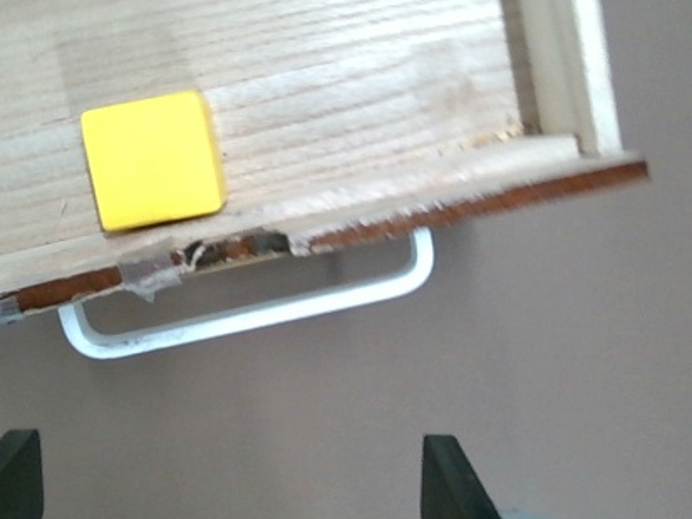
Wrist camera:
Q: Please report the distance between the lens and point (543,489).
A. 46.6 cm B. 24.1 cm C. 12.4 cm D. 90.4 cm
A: A. 46.6 cm
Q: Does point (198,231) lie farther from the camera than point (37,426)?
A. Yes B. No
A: B. No
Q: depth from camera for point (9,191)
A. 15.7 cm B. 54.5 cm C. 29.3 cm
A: C. 29.3 cm
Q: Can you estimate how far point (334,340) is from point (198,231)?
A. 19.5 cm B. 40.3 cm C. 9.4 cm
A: A. 19.5 cm
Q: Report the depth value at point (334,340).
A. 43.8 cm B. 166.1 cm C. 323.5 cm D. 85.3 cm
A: A. 43.8 cm
